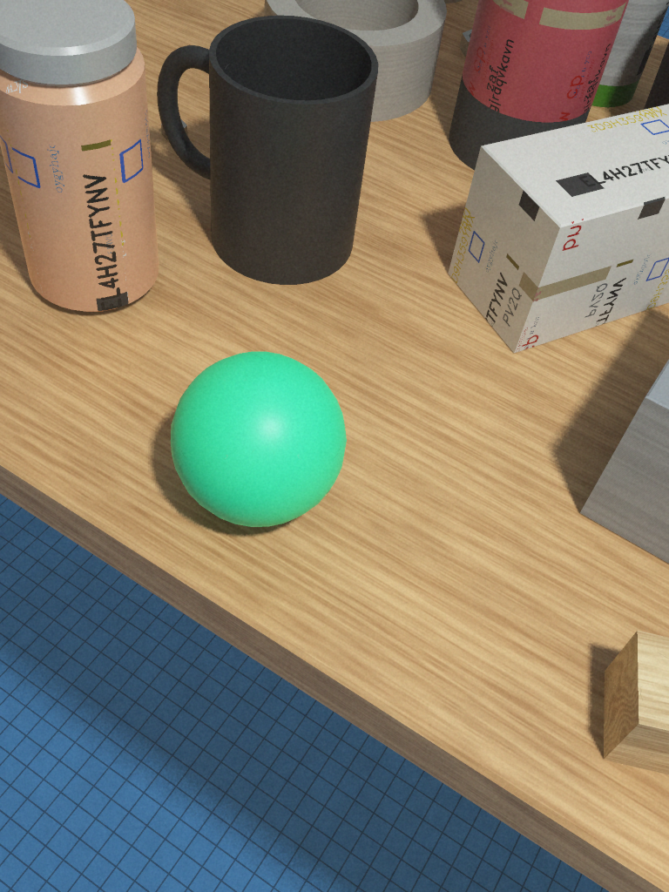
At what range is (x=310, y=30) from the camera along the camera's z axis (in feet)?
1.36

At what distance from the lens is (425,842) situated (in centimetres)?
101.0

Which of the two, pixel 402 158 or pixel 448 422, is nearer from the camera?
pixel 448 422

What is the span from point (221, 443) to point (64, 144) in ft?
0.45

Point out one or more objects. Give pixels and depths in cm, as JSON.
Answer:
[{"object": "ball", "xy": [258, 439], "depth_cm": 30.7}, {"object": "mug", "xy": [280, 145], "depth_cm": 38.3}]

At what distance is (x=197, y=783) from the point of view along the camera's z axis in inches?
40.36

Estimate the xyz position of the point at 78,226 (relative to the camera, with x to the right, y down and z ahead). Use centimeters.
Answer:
(-10.7, -9.2, 37.4)

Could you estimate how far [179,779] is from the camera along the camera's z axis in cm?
102.6

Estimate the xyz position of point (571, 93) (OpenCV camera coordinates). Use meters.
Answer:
(0.127, -0.189, 0.478)

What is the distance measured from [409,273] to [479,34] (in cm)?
13.8

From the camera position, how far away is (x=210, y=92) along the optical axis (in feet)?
1.29

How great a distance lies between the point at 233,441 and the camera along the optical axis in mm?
308

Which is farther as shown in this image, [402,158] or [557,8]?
[402,158]

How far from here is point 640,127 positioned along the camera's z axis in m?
0.42

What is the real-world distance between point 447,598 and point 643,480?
88 millimetres

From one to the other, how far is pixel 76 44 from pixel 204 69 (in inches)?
4.02

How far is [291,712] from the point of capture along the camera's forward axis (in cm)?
108.8

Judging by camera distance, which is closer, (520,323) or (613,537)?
(613,537)
